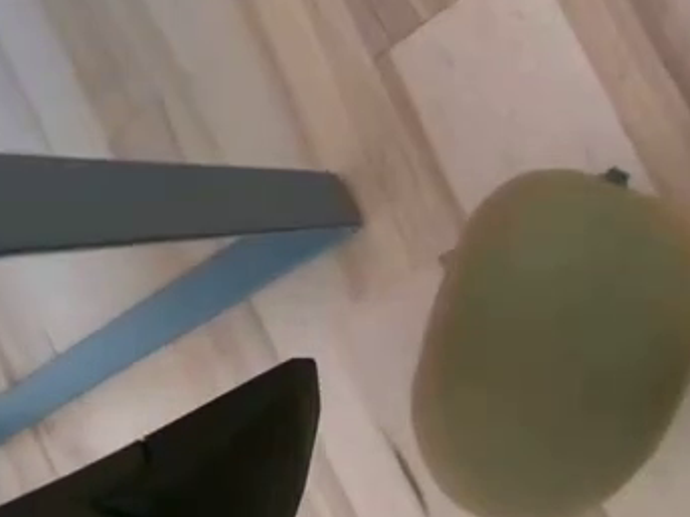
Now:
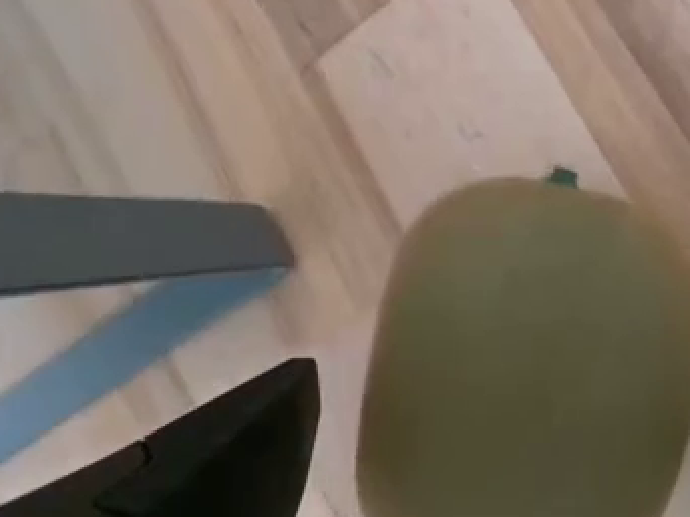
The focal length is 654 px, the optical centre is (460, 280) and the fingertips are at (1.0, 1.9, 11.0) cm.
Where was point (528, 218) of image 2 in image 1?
[580, 212]
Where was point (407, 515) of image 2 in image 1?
[452, 441]
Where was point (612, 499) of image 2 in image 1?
[614, 430]
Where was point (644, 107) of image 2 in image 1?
[671, 109]
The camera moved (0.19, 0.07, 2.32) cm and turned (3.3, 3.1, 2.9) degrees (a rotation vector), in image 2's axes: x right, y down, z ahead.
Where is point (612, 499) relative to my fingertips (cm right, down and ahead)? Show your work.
In image 1: (614, 430)
Lens distortion: small
With the camera's turn undone = (614, 430) rotated by (-3.3, -3.1, -2.9) degrees = (587, 461)
Parallax in y = 461 - 499 = -38 px
Pixels from centre = 461 - 280 = 181 px
Depth = (focal length × move down - pixels from centre × move ahead) / parallax = (654 × 0.07 - 181 × 2.32) / (-38) = (45.78 - 419.92) / (-38) = -374.14 / (-38) = 9.8 cm
Right of the camera = (x - centre x) × depth / focal length = (612 - 460) × 9.8 / 654 = 2.3 cm
Down from the camera = (y - centre y) × depth / focal length = (499 - 280) × 9.8 / 654 = 3.3 cm
From the fingertips = (right, down, depth) - fingertips = (2.3, 3.3, 9.8) - (1.0, 1.9, 11.0) = (1.3, 1.4, -1.2) cm
Is that point where the fingertips would close? yes
